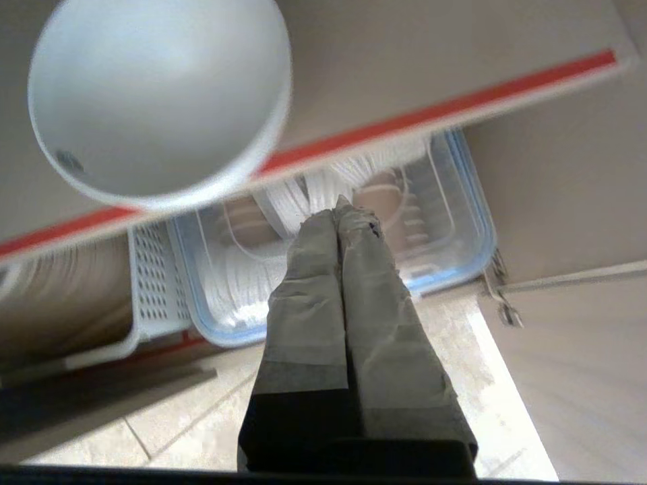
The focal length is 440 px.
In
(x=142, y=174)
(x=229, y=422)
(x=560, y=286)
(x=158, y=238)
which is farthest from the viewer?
(x=229, y=422)

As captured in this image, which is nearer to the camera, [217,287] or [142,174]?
[142,174]

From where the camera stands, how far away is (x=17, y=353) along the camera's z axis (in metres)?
0.456

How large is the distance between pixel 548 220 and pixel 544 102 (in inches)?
3.77

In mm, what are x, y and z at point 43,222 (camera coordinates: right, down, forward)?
(-165, -12, 246)

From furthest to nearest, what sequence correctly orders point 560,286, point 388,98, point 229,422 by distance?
point 229,422 > point 560,286 > point 388,98

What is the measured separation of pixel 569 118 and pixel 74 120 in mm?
287

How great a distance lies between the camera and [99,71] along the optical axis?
225 millimetres

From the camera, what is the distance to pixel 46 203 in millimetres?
249

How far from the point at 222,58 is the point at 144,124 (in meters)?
0.054

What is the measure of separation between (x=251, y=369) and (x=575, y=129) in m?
0.596

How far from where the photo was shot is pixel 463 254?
41.0cm

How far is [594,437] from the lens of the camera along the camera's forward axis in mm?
405

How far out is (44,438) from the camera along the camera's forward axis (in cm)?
29.9

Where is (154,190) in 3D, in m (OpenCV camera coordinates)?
(-0.079, -0.024, 0.198)

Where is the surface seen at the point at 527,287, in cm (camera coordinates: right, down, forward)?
(19.9, 4.5, 43.2)

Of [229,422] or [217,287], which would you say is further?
[229,422]

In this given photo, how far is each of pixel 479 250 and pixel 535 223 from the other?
0.054m

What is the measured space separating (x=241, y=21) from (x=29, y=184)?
164 mm

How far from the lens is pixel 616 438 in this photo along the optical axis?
358mm

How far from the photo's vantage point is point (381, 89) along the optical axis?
243 millimetres

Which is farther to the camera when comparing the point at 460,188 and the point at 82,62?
the point at 460,188

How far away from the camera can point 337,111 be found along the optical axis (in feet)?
0.798
